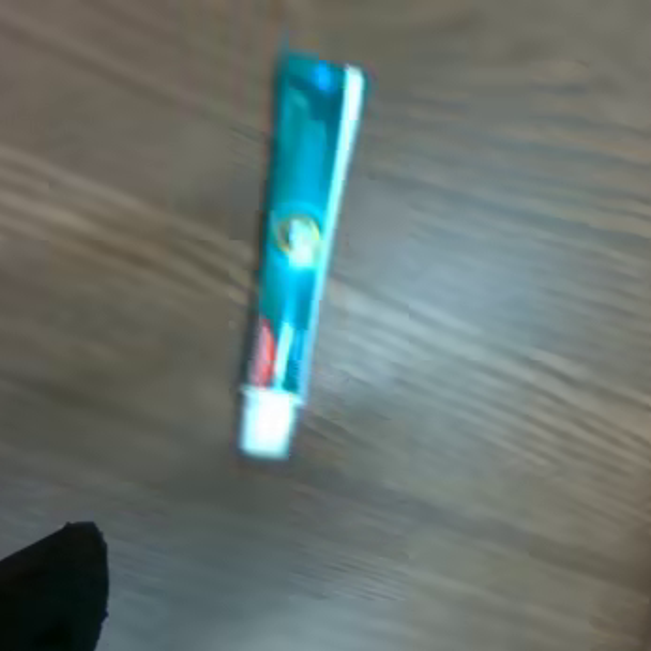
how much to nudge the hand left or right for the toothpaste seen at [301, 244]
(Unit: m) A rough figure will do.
0.04 m to the left

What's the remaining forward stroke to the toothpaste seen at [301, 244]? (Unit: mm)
approx. 142 mm

